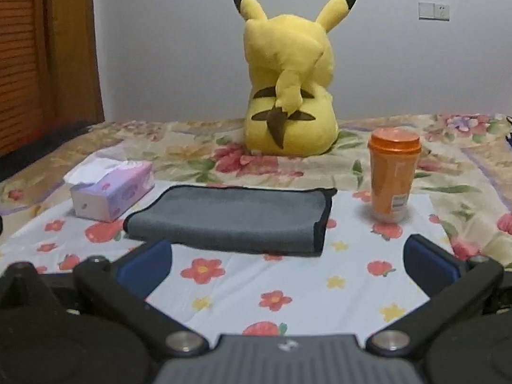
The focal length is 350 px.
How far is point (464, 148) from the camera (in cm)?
87.5
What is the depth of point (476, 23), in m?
1.585
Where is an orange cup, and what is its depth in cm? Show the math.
Pixel: (394, 147)
Edge pixels: (371, 175), (414, 175)
Size in the image = 414 - 371 = 43 px
Physical size ~ 6.4 cm
Depth = focal length * physical size / size in the image = 350 * 6.4 / 43 = 52.1 cm
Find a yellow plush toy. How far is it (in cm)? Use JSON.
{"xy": [289, 52], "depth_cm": 77.7}
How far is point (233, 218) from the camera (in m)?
0.521
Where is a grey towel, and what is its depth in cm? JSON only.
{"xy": [283, 222], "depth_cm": 51.2}
